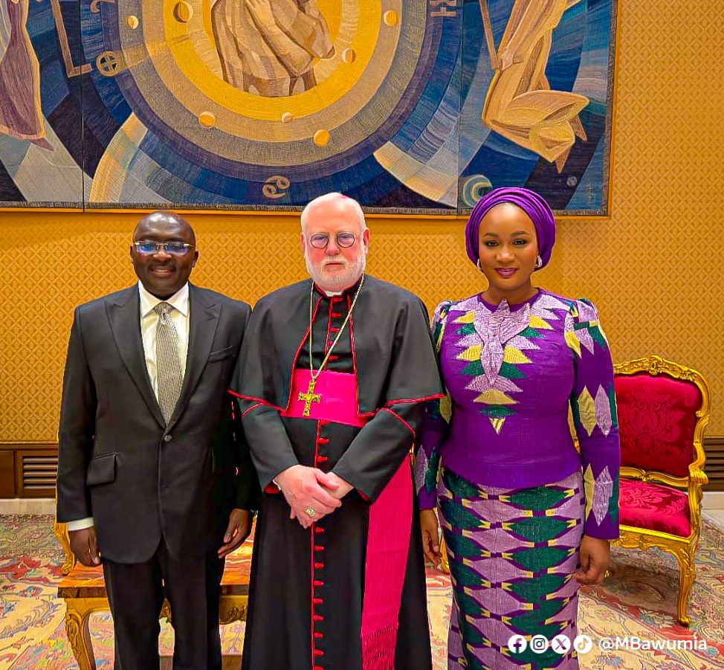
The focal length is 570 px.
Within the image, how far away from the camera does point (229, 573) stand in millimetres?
2383

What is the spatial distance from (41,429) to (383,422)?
3729 mm

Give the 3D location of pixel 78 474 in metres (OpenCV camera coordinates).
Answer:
(-0.92, 0.45, 1.87)

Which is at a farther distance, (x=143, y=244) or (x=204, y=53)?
(x=204, y=53)

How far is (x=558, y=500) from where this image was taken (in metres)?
1.76

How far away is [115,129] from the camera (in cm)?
413

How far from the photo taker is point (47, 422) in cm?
443

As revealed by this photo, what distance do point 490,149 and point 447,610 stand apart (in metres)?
3.12

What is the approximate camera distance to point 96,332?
6.04 ft

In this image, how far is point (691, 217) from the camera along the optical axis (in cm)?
446

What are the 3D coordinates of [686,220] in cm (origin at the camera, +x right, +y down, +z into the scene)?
(253, -89, 446)

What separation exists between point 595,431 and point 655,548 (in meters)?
2.77

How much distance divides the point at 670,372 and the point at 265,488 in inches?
112

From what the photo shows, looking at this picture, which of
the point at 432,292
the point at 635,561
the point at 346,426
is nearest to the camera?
the point at 346,426

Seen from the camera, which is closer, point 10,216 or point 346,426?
point 346,426

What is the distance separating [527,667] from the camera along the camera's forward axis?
1.75 m

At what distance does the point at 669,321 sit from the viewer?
4.53 meters

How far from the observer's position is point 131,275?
437cm

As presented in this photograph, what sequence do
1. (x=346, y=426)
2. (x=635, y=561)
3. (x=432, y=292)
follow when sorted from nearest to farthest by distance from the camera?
(x=346, y=426)
(x=635, y=561)
(x=432, y=292)

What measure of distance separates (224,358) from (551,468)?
1.10 metres

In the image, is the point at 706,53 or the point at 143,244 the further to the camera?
the point at 706,53

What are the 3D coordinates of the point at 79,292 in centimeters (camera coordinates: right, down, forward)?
(-215, -32, 435)

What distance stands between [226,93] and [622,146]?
9.86ft
